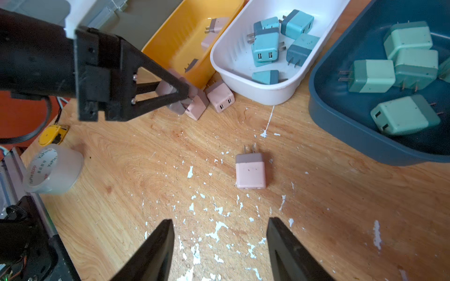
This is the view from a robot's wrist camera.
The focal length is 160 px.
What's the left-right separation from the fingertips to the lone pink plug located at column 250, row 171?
right: 42 mm
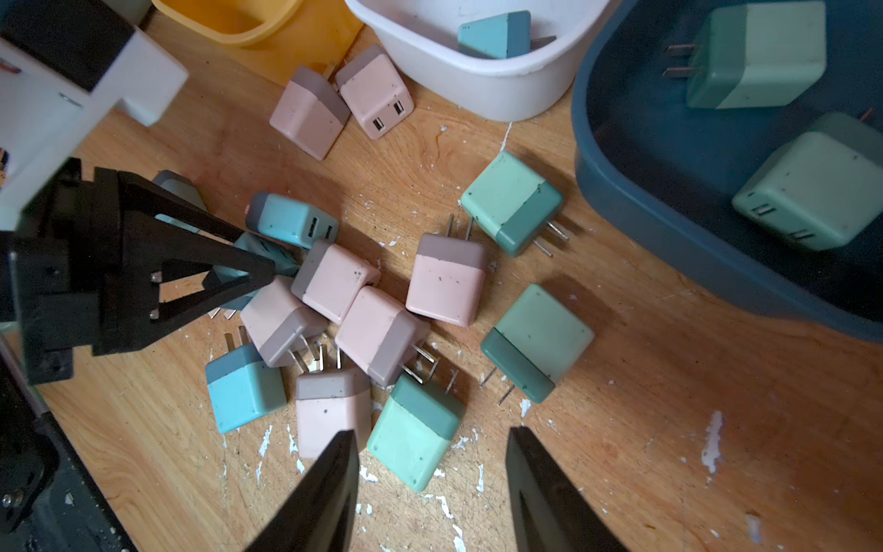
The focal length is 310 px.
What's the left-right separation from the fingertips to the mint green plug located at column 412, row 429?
left: 11 mm
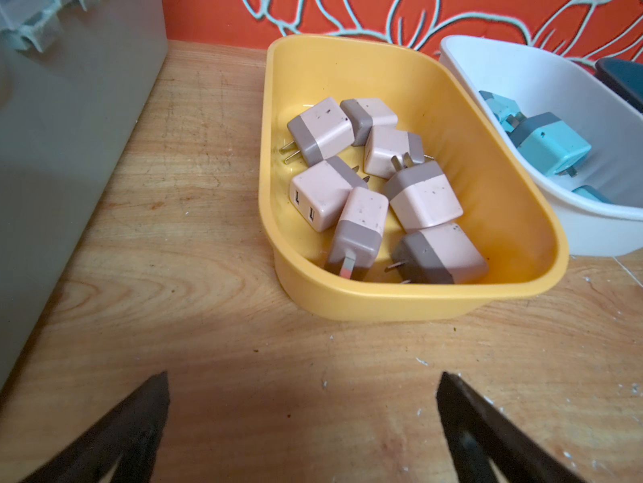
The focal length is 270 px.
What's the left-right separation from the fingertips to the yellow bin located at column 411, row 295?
right: 46 mm
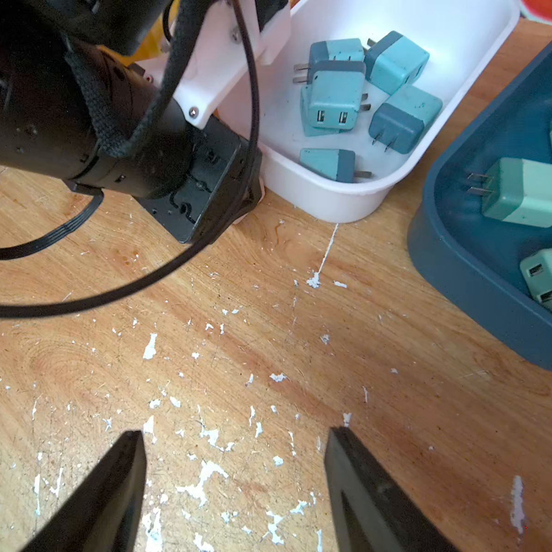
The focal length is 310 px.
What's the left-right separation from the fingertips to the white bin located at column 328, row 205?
right: 69 mm
